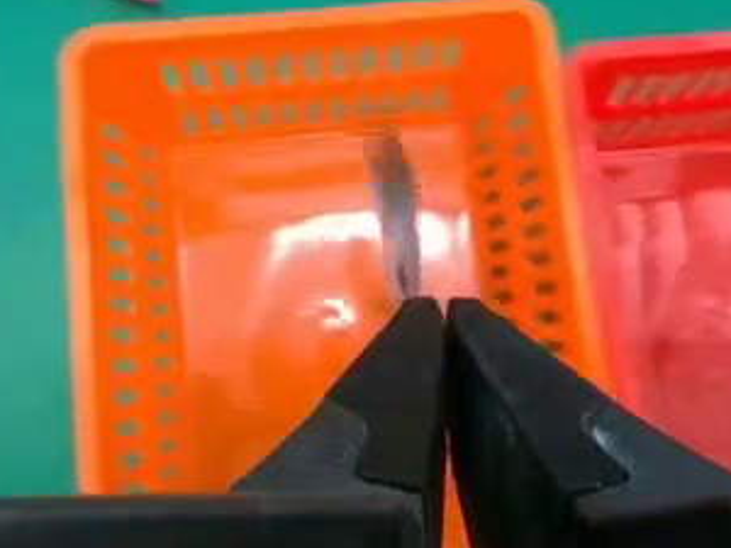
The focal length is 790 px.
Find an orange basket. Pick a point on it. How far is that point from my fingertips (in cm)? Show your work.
Where the fingertips would meet: at (443, 338), depth ≈ 11.0 cm
Orange basket: at (225, 110), depth ≈ 21.7 cm
Ahead = object depth - fingertip depth = 21.7 - 11.0 = 10.7 cm
Right of the fingertips ≈ -5.0 cm
Down from the fingertips ≈ -4.3 cm
Straight-line distance = √(ahead² + right² + down²) = √(10.7² + (-5.0)² + (-4.3)²) = 12.6 cm
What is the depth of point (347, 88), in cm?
21.5
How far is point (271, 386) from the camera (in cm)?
22.4
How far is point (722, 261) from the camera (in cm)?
24.0
